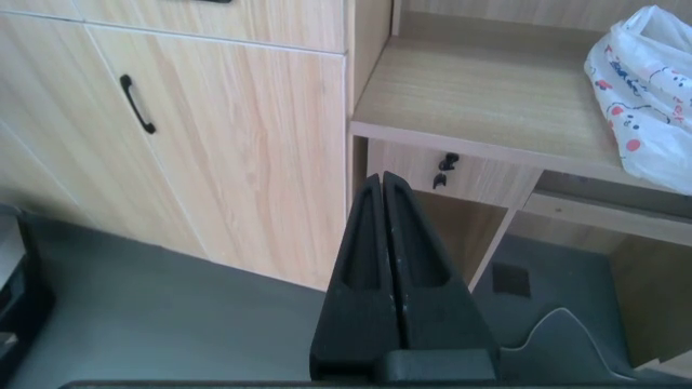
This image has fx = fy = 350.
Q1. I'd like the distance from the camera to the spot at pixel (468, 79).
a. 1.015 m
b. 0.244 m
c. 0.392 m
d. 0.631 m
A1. d

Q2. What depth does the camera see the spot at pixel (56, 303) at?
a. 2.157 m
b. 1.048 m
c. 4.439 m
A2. b

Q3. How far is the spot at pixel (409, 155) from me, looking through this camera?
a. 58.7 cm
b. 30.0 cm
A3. a

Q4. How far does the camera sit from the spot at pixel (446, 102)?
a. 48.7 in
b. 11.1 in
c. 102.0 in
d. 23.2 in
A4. d

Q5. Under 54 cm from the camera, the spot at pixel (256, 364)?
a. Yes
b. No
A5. b

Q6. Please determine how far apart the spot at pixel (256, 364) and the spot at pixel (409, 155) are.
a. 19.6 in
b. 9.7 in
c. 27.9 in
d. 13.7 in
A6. c

